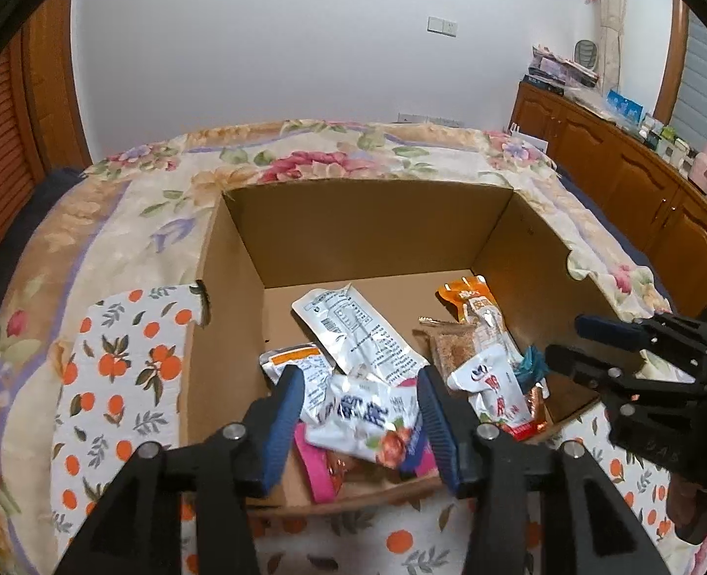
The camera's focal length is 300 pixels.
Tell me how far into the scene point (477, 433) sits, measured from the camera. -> Approximately 72 millimetres.
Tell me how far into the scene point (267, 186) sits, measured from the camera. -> Approximately 244 millimetres.
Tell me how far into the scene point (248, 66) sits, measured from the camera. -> Approximately 1120 millimetres.
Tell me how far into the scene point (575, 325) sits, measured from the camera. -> Approximately 169 millimetres.
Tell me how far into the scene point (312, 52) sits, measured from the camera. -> Approximately 1145 millimetres.
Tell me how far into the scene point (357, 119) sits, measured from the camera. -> Approximately 1472 millimetres.
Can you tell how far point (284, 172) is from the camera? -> Approximately 572 millimetres.
